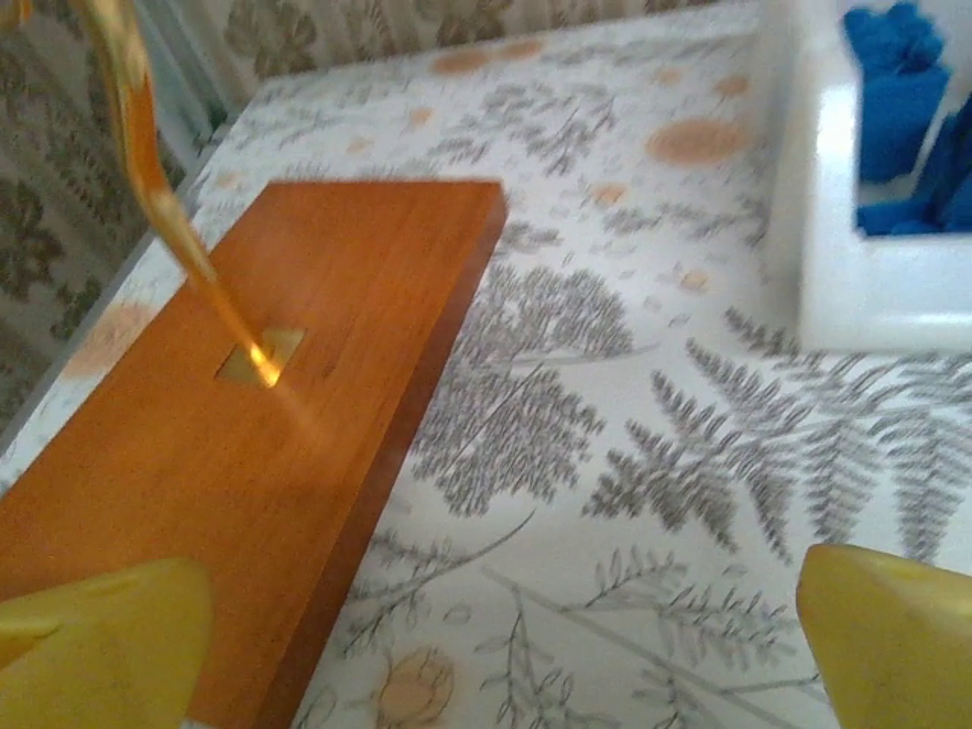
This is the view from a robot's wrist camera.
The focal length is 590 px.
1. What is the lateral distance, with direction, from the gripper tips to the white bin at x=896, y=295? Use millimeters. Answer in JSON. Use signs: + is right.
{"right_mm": 102}
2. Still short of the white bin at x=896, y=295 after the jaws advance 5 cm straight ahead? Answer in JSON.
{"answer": true}
